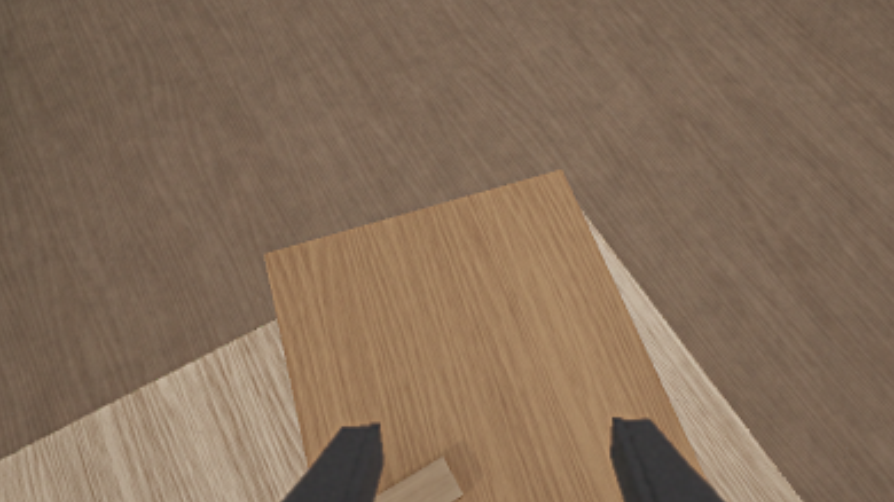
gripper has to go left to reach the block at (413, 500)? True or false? true
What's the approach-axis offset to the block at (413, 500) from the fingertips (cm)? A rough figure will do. 20 centimetres
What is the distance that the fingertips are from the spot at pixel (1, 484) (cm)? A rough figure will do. 42 centimetres
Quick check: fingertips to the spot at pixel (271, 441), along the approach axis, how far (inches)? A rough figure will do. 9 inches
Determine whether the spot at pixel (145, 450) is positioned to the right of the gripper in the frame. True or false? false
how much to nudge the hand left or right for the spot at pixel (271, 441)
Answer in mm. left by 141 millimetres
